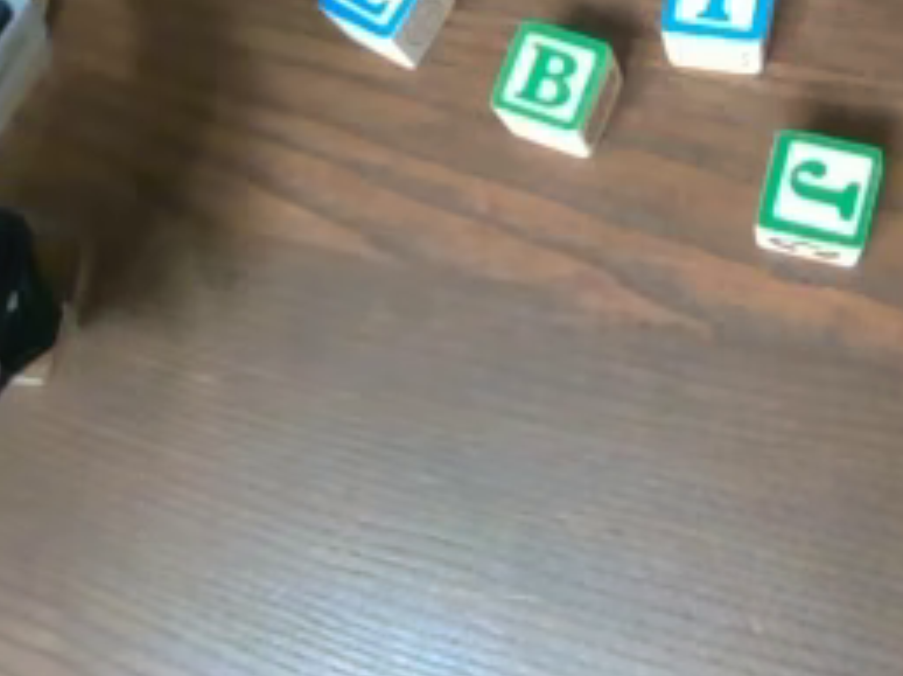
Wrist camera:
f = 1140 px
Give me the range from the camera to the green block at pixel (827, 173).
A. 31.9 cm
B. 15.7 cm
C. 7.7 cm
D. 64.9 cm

A. 31.9 cm

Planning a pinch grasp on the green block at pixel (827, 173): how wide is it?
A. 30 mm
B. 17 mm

A. 30 mm

